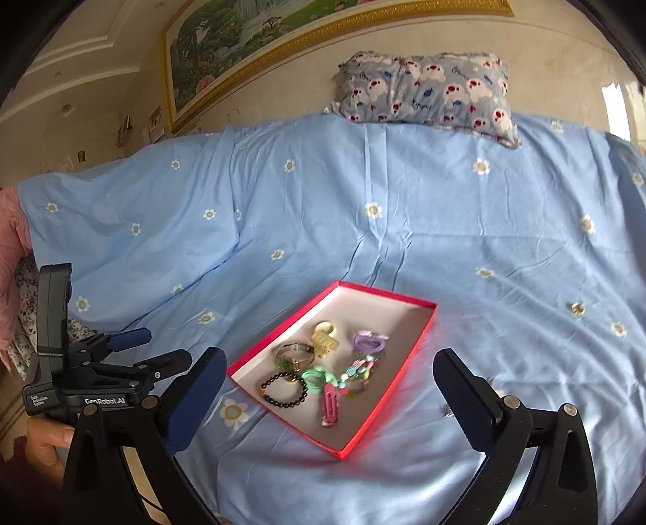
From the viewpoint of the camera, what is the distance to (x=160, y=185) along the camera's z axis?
0.744m

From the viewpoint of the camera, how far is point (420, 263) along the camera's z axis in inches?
21.57

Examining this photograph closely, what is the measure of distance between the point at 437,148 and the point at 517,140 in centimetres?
24.0

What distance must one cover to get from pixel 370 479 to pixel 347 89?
91.0cm

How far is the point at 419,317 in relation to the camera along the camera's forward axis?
401mm

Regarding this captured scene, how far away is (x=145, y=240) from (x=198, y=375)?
0.836 meters

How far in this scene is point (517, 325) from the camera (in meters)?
0.305

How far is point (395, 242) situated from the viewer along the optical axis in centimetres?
61.6

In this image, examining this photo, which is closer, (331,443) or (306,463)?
(306,463)

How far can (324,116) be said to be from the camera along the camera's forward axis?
27.25 inches

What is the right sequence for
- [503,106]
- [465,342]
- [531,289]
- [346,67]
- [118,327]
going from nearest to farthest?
[465,342] → [531,289] → [503,106] → [118,327] → [346,67]

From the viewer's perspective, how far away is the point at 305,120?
29.15 inches

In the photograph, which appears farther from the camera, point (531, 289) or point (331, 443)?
point (531, 289)

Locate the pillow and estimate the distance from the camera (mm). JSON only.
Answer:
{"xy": [428, 89], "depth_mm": 475}

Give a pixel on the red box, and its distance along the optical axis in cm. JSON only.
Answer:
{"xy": [365, 423], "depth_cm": 22.8}

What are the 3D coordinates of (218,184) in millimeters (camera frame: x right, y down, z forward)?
(-440, -371, 881)

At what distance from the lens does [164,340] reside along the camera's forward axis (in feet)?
1.604

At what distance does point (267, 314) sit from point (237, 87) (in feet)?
4.001

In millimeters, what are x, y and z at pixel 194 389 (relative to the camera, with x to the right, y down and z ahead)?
(-49, 41, 74)
